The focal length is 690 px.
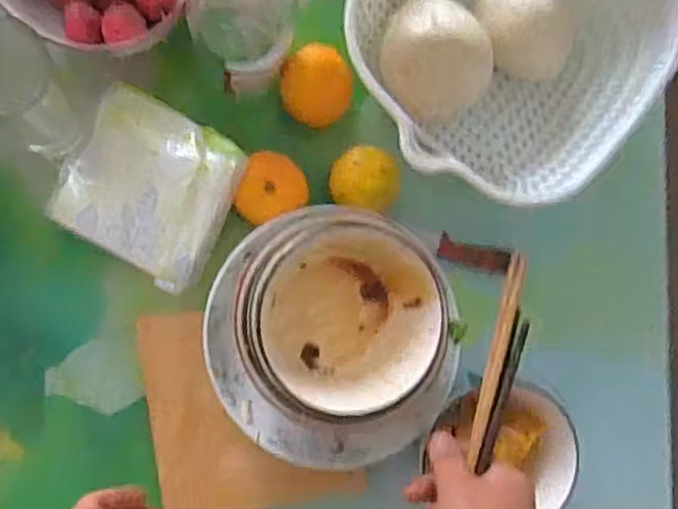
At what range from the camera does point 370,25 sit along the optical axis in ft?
1.875

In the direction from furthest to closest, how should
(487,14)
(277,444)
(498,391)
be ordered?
(487,14) > (277,444) > (498,391)

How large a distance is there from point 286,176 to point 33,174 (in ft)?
0.642

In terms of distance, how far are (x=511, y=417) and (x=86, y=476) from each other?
1.147 ft

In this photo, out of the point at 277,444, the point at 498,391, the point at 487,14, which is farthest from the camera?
the point at 487,14

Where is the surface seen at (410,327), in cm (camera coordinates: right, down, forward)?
(5.4, 5.7, 51.9)

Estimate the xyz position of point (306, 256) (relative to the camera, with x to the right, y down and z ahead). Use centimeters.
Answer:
(-2.4, 0.4, 51.3)

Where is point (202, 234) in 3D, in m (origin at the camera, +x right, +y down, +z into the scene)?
(-0.103, -0.012, 0.527)

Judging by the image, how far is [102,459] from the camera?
1.780 ft

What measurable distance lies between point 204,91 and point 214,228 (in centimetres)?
11.2

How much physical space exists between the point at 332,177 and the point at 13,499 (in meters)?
0.364

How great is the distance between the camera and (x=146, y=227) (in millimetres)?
530

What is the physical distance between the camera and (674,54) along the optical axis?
0.547 meters

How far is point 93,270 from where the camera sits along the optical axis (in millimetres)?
546

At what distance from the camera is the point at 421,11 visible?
0.528 m

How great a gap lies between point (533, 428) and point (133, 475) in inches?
12.86

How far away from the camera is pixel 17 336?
543 millimetres

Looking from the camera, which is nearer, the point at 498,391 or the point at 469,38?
the point at 498,391

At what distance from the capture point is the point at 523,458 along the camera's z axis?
540mm

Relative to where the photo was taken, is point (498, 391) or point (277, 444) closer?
point (498, 391)

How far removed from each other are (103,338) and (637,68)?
476 mm

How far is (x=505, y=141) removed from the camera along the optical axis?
0.611m
